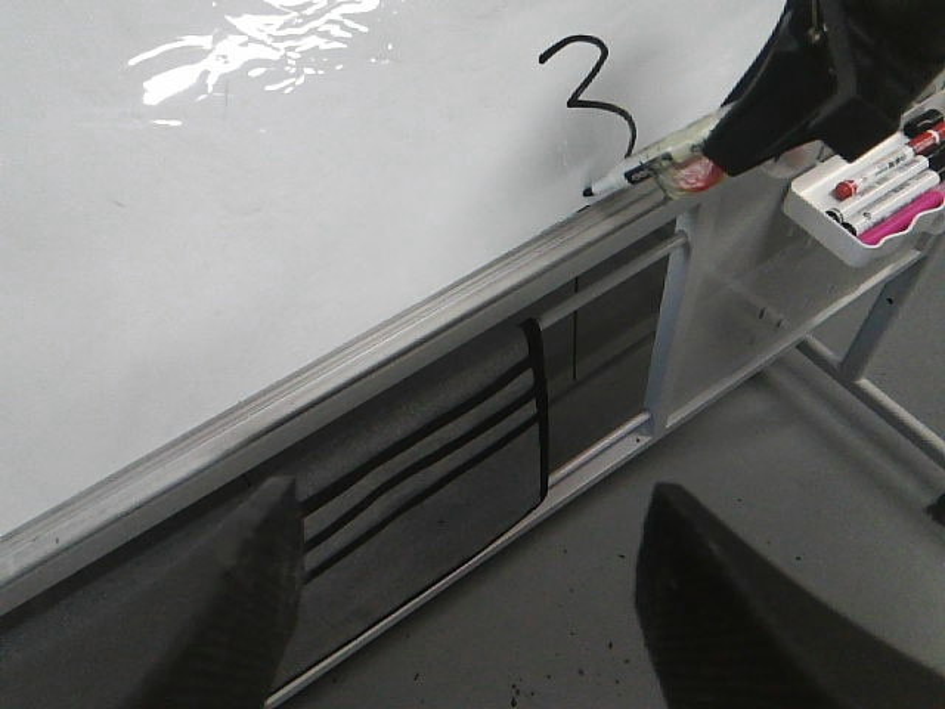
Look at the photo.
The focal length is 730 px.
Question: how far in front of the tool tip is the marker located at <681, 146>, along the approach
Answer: Still 0.253 metres.

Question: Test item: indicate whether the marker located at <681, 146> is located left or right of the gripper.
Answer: Confirmed: right.

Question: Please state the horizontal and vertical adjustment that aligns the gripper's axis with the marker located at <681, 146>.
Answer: Move the gripper 0.102 metres right and 0.030 metres up.

